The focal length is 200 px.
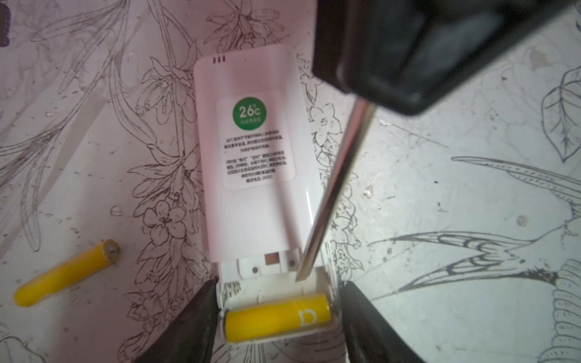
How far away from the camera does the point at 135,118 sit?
115mm

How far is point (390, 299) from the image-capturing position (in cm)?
9.7

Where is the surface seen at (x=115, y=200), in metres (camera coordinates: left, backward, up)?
(0.086, -0.107, -0.011)

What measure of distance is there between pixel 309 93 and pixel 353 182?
0.172ft

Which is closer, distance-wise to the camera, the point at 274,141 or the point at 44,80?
the point at 274,141

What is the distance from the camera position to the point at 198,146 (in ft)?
0.366

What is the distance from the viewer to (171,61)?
12.1 cm

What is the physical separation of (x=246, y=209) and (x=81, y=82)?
0.411 ft

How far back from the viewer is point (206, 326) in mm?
80

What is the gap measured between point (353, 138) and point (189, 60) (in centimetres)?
11.6

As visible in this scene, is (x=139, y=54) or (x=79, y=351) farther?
(x=139, y=54)

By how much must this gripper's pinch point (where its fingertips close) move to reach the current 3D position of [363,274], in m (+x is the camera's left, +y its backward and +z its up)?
(-0.042, -0.005, 0.007)

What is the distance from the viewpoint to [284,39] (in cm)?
12.2

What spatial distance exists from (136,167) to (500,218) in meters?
0.189

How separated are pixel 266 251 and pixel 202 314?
0.031 m

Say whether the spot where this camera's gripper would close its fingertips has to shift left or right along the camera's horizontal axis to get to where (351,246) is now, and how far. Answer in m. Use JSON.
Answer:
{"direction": "right", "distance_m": 0.037}

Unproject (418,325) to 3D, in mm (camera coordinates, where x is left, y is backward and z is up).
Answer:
(-65, -94, -64)

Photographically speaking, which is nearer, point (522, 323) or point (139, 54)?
point (522, 323)

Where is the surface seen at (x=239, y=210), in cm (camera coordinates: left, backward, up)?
(1.7, -8.9, -1.4)

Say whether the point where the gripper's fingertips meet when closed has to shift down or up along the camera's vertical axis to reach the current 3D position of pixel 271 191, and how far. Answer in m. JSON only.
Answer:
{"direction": "up", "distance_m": 0.045}

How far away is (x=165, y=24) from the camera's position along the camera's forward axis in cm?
12.6

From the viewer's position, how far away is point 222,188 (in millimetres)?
90

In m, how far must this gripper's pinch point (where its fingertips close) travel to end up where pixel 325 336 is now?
0.029

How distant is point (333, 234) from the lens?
0.102 metres
